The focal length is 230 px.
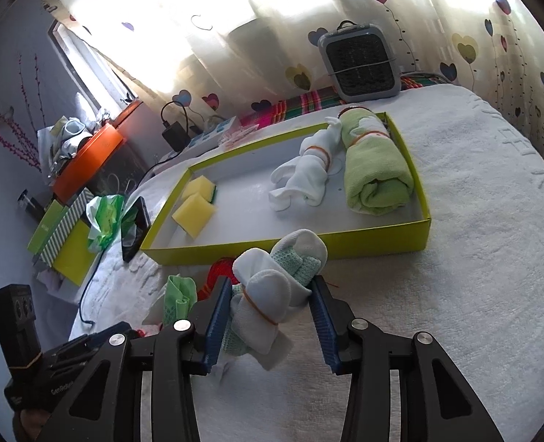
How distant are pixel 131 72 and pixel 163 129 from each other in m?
0.203

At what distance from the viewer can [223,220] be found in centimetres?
24.2

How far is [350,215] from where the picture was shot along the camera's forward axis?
0.173 m

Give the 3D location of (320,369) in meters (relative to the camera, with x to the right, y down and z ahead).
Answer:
(0.030, 0.089, 0.113)

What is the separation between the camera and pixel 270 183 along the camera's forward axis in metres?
0.246

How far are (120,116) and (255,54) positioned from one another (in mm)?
476

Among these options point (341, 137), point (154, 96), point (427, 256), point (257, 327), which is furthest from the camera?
point (154, 96)

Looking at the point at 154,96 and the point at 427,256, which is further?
the point at 154,96

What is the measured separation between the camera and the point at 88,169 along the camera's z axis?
42.9 centimetres

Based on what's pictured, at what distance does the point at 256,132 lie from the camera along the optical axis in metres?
0.386

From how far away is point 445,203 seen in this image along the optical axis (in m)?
0.141

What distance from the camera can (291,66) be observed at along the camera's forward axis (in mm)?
408

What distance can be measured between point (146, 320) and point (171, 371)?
135 millimetres

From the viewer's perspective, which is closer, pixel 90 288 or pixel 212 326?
pixel 212 326

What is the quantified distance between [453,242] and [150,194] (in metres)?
0.503

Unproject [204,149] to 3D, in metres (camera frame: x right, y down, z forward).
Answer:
(-0.149, -0.161, 0.469)

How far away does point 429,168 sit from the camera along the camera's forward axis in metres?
0.169

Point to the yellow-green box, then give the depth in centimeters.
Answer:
(342,241), 13.6 centimeters
